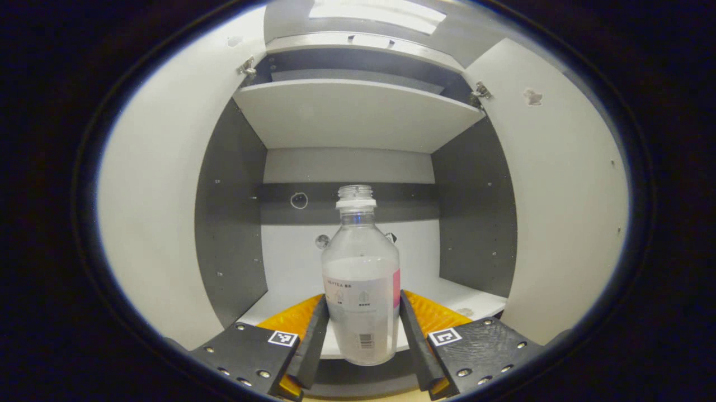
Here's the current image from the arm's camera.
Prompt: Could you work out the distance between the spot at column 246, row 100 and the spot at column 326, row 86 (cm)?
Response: 15.4 centimetres

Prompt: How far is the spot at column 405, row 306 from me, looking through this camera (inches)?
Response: 4.1 inches

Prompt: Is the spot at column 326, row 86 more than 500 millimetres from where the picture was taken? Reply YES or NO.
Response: NO

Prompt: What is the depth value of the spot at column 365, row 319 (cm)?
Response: 9.0 centimetres

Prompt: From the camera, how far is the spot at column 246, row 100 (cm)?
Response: 22.8 centimetres

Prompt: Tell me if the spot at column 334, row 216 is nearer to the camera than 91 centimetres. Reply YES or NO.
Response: YES

